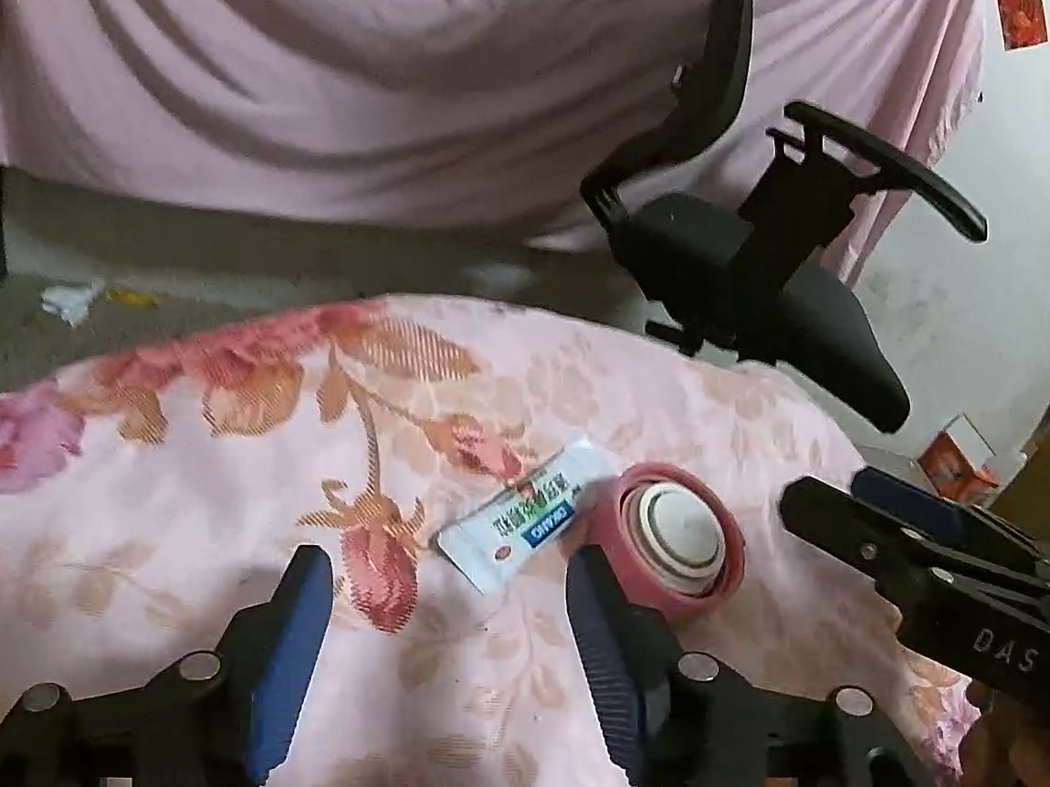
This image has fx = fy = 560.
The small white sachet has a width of 0.022 m.
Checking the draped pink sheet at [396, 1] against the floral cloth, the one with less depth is the floral cloth.
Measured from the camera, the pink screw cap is 0.166 m away.
